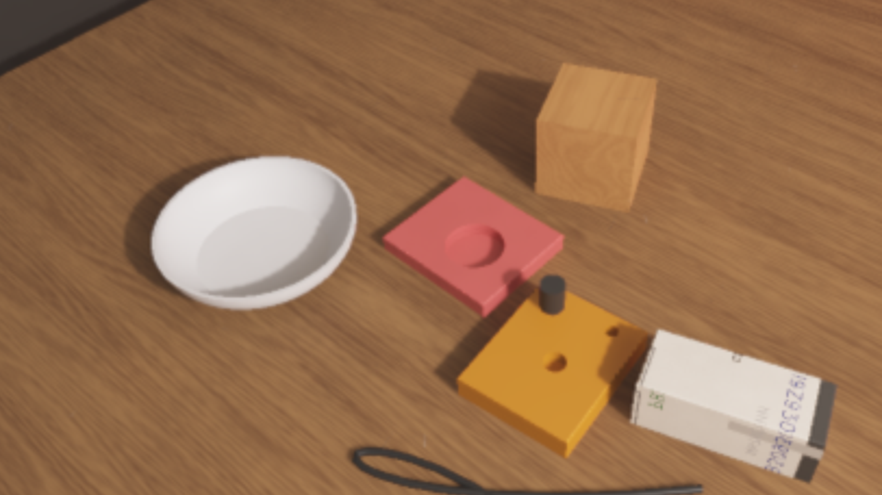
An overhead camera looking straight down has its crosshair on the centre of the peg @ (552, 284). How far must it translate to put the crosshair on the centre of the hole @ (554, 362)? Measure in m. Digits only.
0.035

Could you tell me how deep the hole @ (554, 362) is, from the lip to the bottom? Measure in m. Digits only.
0.007

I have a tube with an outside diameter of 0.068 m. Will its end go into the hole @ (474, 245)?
no

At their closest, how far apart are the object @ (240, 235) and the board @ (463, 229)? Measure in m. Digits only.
0.018

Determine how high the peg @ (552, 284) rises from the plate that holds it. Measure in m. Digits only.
0.016

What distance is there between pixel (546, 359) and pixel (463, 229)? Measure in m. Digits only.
0.100

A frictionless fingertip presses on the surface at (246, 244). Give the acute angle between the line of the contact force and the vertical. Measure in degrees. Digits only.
0

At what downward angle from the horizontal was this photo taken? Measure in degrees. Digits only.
46

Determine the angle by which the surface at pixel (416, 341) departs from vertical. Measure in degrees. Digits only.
90

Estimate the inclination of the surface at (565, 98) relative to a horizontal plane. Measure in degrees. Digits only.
0

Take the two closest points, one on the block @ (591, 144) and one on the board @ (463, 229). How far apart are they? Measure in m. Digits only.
0.024

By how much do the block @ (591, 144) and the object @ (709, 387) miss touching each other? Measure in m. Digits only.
0.109

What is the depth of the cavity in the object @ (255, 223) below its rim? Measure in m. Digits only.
0.022

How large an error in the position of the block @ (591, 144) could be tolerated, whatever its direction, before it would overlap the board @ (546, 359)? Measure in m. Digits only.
0.075

